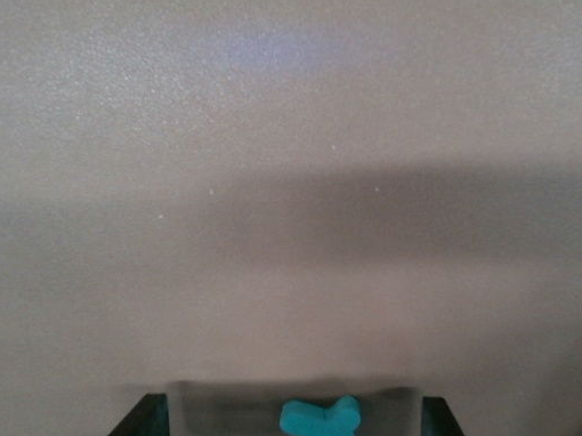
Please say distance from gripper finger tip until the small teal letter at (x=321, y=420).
That's about 18 mm.
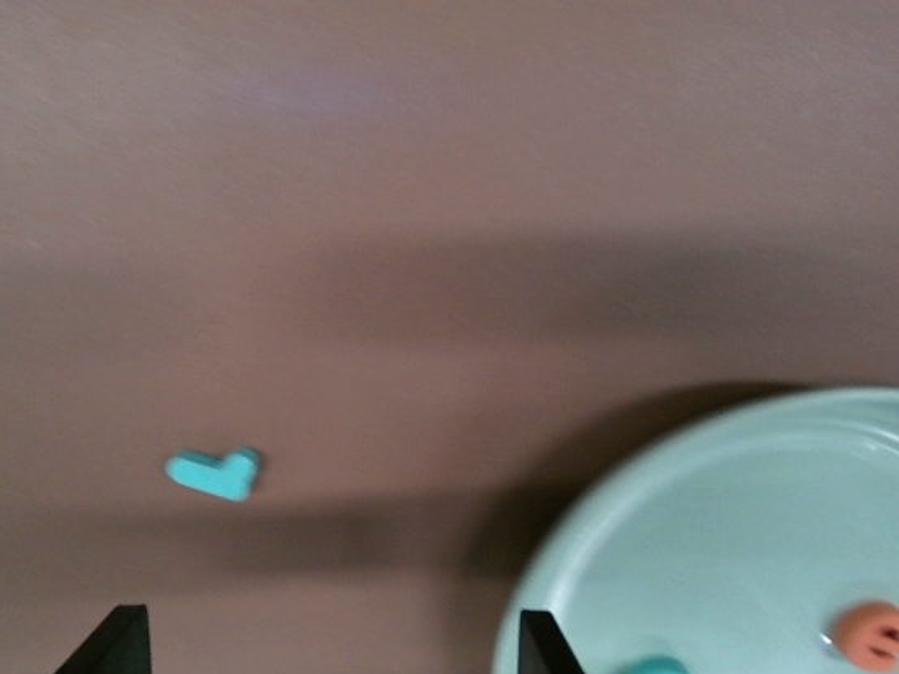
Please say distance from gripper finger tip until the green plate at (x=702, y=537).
That's about 130 mm.
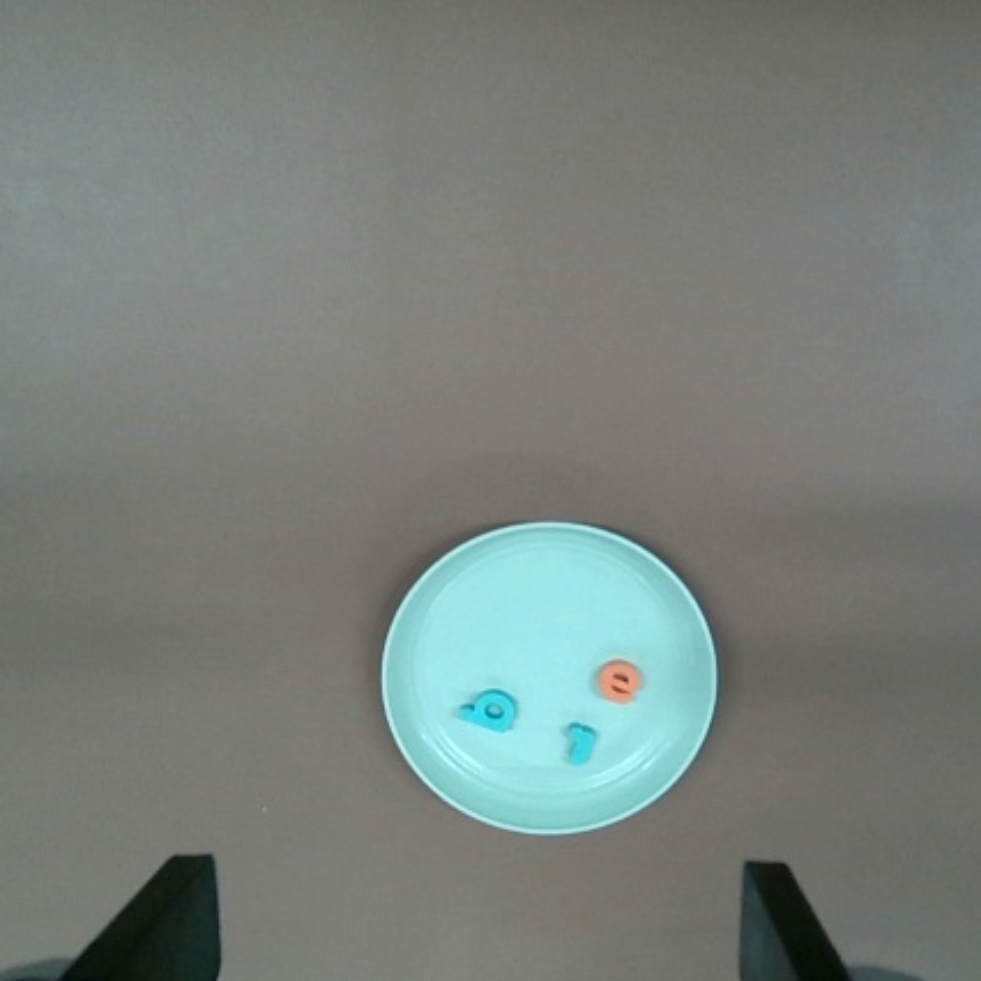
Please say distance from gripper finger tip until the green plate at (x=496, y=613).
That's about 374 mm.
